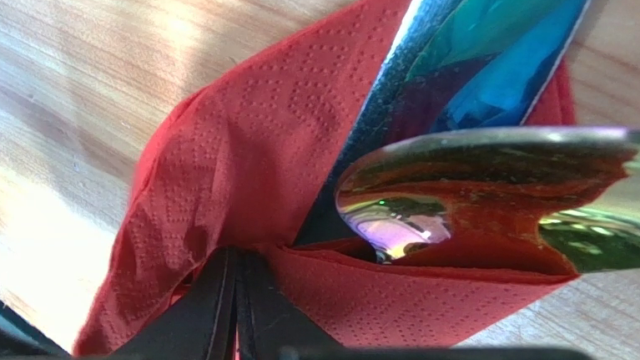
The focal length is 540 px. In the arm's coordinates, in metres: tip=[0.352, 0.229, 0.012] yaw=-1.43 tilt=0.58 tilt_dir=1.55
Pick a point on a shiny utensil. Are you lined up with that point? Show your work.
Shiny utensil: at (557, 200)
Spot straight below the gripper: (245, 252)
Error right in the image ≈ 0.061 m
Error up in the image ≈ 0.061 m
Image right, in the arm's axes = (cos(yaw), sin(yaw)) = (cos(-1.43), sin(-1.43)) = (0.140, -0.990)
Image up, in the arm's axes = (-sin(yaw), cos(yaw)) = (0.990, 0.140)
Move = error right * image right + error up * image up = 0.061 * (0.140, -0.990) + 0.061 * (0.990, 0.140) = (0.069, -0.052) m
New position = tip + move = (0.352, 0.229) + (0.069, -0.052) = (0.421, 0.177) m
Length of the move = sqrt(0.069^2 + (-0.052)^2) = 0.086 m
Lined up (within 0.02 m)? 0.086 >= 0.02, so no
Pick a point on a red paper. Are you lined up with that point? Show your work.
Red paper: at (242, 148)
Spot straight below the gripper: (245, 252)
Error right in the image ≈ 0.007 m
Error up in the image ≈ 0.049 m
Image right, in the arm's axes = (cos(yaw), sin(yaw)) = (cos(-1.43), sin(-1.43)) = (0.140, -0.990)
Image up, in the arm's axes = (-sin(yaw), cos(yaw)) = (0.990, 0.140)
Move = error right * image right + error up * image up = 0.007 * (0.140, -0.990) + 0.049 * (0.990, 0.140) = (0.049, 0.000) m
New position = tip + move = (0.352, 0.229) + (0.049, 0.000) = (0.401, 0.229) m
Length of the move = sqrt(0.049^2 + 0.000^2) = 0.049 m
Lined up (within 0.02 m)? 0.049 >= 0.02, so no
